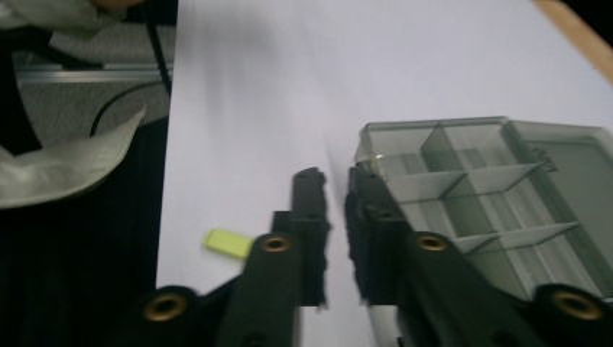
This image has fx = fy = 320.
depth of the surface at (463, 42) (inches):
15.3
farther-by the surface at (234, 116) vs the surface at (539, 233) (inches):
2.7
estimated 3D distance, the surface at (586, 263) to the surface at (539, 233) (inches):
1.3
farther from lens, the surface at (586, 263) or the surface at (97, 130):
surface at (97, 130)
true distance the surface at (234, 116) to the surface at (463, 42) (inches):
11.9
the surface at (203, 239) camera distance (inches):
8.6
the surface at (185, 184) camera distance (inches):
9.5
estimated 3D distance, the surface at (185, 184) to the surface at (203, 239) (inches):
1.9
